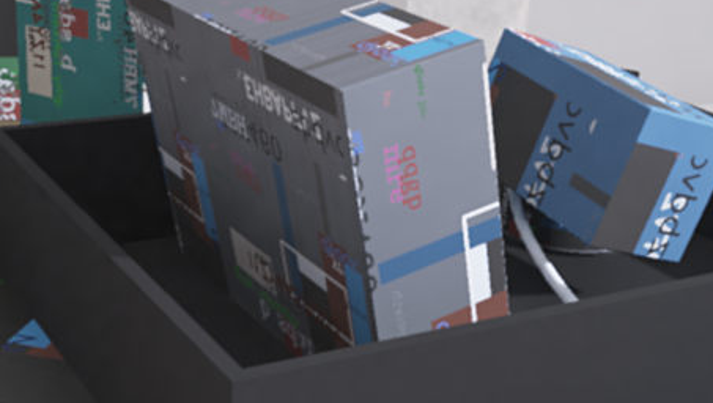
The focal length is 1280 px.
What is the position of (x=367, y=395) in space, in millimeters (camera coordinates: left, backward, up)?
(-4, -440, -67)

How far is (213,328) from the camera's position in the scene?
610mm

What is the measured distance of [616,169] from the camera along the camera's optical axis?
0.610 metres

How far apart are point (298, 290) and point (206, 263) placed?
0.118 m

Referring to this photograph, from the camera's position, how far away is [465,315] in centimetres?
51.7

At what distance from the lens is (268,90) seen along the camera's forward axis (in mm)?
511

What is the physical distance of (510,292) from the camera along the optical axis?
67.2 centimetres

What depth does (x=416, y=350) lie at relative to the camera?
1.459ft

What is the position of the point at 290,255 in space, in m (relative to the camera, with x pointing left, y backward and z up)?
(0.029, -0.551, -0.023)

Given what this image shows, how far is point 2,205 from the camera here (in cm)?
64.0

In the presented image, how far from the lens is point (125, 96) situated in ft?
2.464
